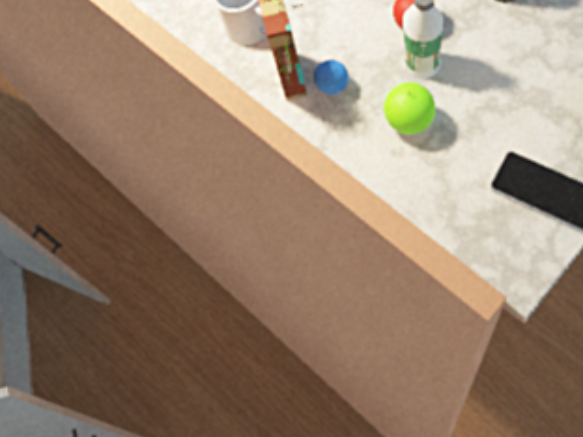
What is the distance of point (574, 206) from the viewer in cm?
100.2

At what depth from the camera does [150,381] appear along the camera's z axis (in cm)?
190.4

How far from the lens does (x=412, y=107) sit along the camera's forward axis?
103.6cm

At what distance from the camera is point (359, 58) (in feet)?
3.84

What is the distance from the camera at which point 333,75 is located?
110.1 centimetres

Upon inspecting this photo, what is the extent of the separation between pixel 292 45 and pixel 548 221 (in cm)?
45.5

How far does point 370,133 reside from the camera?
1110 millimetres

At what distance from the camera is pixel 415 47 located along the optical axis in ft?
3.50

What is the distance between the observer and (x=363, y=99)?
1.14 meters

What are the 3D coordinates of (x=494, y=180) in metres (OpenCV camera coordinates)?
(0.303, -0.057, 1.038)

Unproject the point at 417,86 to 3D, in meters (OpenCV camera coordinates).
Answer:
(0.190, -0.199, 1.050)

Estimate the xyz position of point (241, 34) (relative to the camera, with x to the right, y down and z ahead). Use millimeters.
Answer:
(-81, -307, 1186)

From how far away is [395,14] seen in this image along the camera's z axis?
1.14 m
